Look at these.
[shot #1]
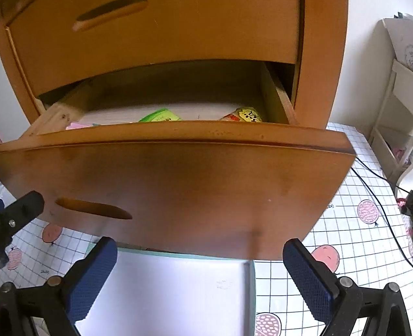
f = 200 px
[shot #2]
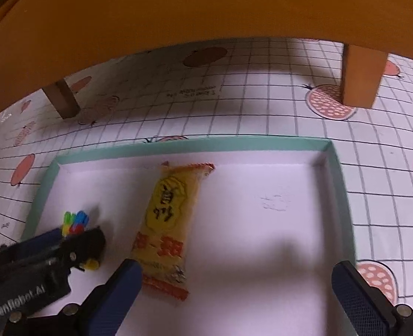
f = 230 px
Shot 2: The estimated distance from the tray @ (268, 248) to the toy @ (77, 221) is 0.15 meters.
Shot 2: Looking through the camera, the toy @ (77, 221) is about 0.16 meters away.
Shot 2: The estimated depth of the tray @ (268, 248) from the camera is 0.15 meters.
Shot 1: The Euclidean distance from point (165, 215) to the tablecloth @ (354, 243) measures 0.38 meters.
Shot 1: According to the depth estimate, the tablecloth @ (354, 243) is 0.29 meters from the camera.
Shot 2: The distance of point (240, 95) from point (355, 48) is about 0.14 meters.
